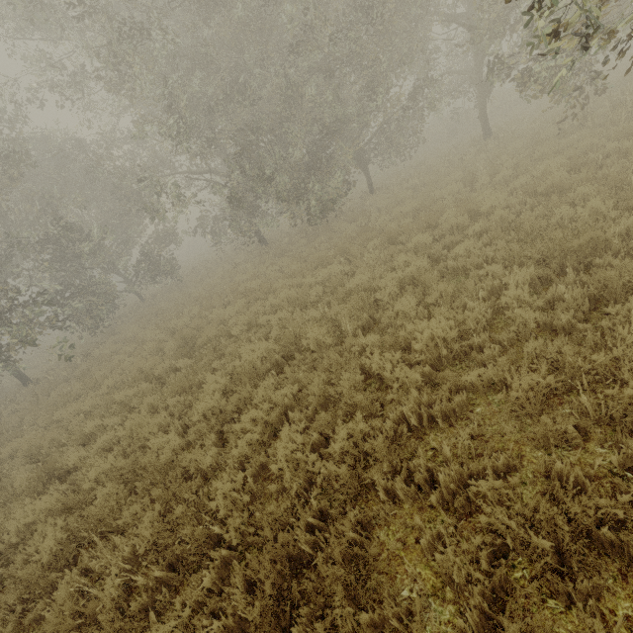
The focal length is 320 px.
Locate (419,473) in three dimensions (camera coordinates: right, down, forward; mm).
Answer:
(1138, 1726, 3484)

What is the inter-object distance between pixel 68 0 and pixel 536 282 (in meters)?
13.7

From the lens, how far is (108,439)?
704cm

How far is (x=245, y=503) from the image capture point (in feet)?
13.2

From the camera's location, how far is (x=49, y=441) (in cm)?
841

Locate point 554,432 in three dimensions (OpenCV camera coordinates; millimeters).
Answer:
(2352, 1149, 3129)

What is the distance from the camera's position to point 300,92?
11922mm

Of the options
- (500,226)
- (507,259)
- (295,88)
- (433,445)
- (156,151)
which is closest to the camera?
(433,445)

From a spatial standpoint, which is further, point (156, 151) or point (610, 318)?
point (156, 151)

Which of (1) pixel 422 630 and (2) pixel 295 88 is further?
(2) pixel 295 88

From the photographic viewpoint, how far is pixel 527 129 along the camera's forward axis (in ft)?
46.2

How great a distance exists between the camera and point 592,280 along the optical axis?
4.34 m

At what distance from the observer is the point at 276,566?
9.55ft

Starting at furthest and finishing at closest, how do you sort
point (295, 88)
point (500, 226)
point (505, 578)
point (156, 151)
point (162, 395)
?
point (156, 151) → point (295, 88) → point (162, 395) → point (500, 226) → point (505, 578)

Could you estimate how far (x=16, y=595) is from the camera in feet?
14.7

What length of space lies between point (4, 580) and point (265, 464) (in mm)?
5040

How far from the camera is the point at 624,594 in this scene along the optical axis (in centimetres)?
222

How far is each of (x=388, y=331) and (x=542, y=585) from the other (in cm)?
427

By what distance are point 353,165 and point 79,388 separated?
576 inches

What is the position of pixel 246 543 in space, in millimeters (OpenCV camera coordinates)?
(-832, 2708, 3775)

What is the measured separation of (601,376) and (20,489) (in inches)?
406

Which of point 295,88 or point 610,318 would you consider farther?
point 295,88

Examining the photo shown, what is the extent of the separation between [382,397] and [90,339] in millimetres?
22200
